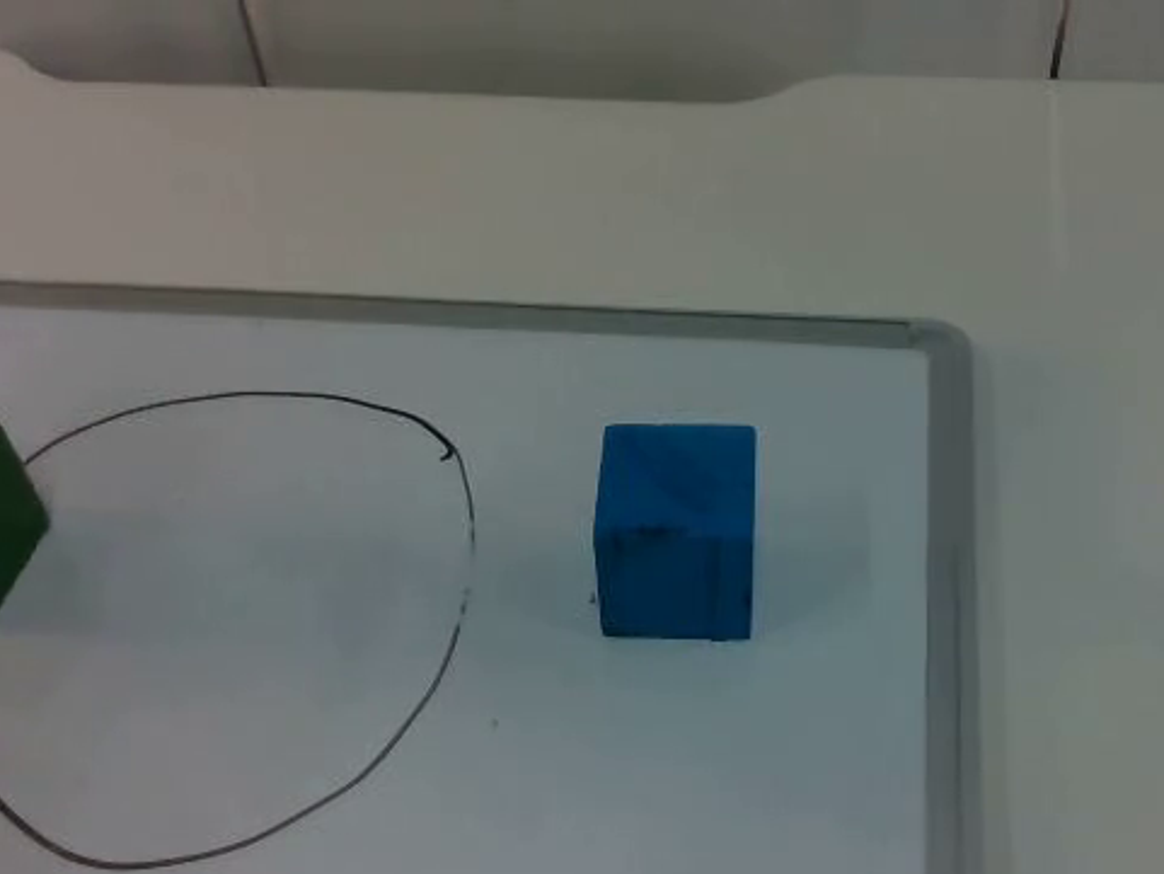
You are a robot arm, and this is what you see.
Query: Which side of the green cube at (20, 521), left or right from the camera's view, is nearer to the blue cube at (678, 483) for a hand to reach in?
Result: Right.
Query: If you tore the picture into two strips with a vertical tear separating the blue cube at (678, 483) from the green cube at (20, 521), which strip would the blue cube at (678, 483) be on, the right or left strip?
Result: Right.
Query: Hooking the whiteboard at (243, 606) and towing it rightward across the picture would take it which way, away from the centre or toward the centre?
Result: Toward the centre.
